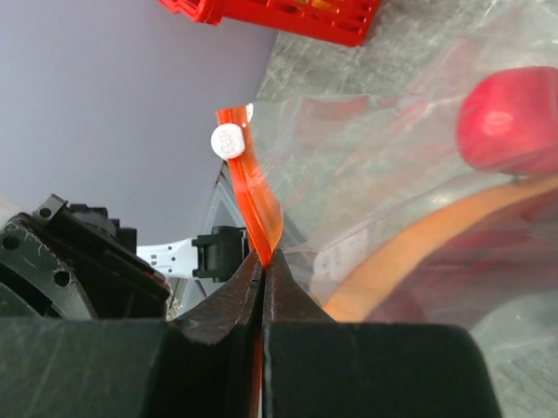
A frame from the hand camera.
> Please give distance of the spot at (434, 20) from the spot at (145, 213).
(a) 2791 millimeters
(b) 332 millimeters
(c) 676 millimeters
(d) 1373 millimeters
c
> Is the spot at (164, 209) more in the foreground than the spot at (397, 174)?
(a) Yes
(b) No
b
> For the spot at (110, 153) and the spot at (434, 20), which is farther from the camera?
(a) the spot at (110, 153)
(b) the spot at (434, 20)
a
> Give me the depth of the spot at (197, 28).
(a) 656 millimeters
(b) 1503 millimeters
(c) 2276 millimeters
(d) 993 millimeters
a
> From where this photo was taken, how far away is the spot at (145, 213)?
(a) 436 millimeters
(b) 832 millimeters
b
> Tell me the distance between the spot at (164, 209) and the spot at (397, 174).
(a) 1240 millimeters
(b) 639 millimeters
b
